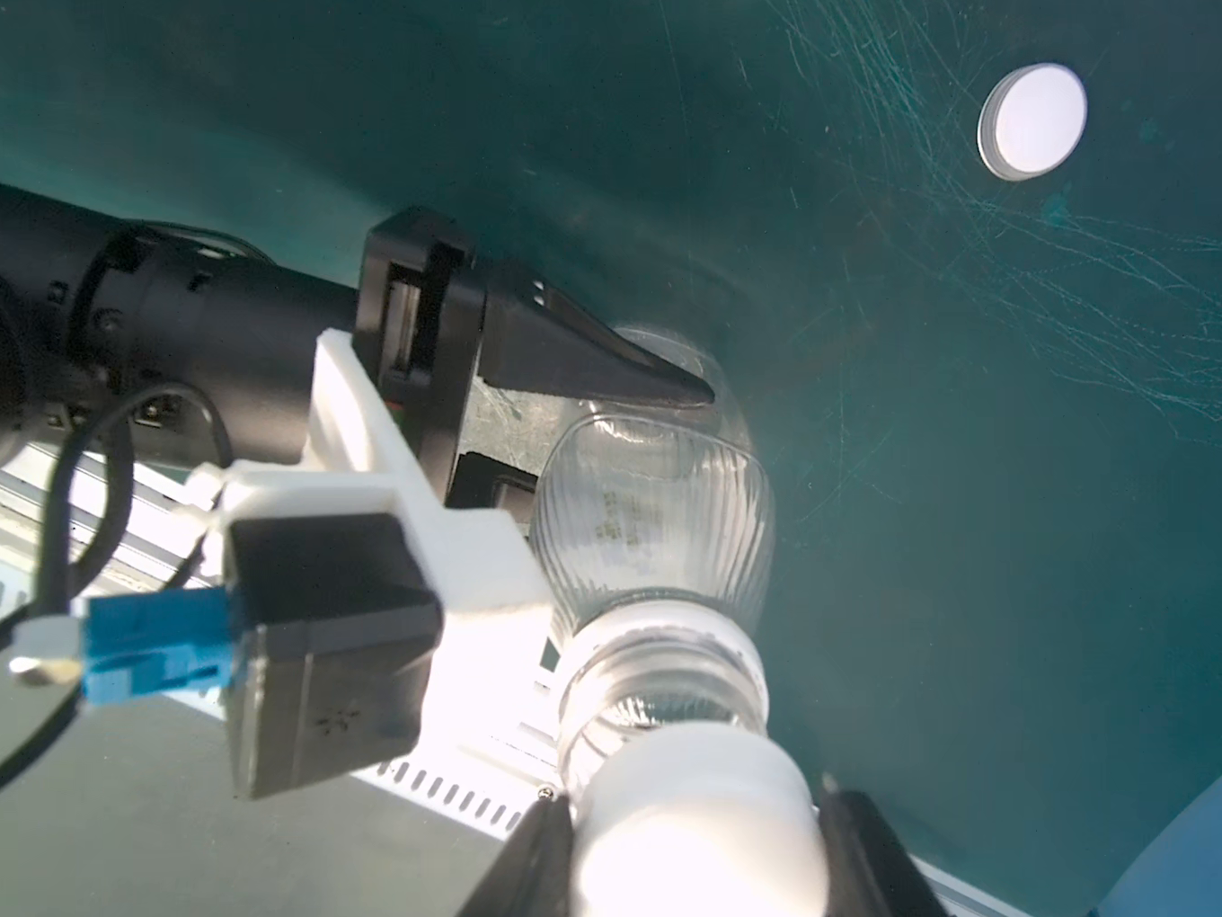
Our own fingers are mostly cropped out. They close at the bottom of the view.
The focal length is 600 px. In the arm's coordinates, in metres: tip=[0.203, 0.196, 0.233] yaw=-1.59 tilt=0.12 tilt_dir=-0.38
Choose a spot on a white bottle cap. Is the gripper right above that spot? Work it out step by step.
White bottle cap: pixel (700, 883)
Spot straight below the gripper: (676, 431)
Gap right in the image: about -0.003 m
Gap up in the image: about 0.002 m
Image right, in the arm's axes = (cos(yaw), sin(yaw)) = (cos(-1.59), sin(-1.59)) = (-0.019, -1.000)
Image up, in the arm's axes = (-sin(yaw), cos(yaw)) = (1.000, -0.019)
Move = gap right * image right + gap up * image up = -0.003 * (-0.019, -1.000) + 0.002 * (1.000, -0.019) = (0.002, 0.003) m
New position = tip + move = (0.203, 0.196) + (0.002, 0.003) = (0.205, 0.199) m
Length of the move = sqrt(0.002^2 + 0.003^2) = 0.004 m
Lined up (within 0.02 m)? 0.004 < 0.02, so yes
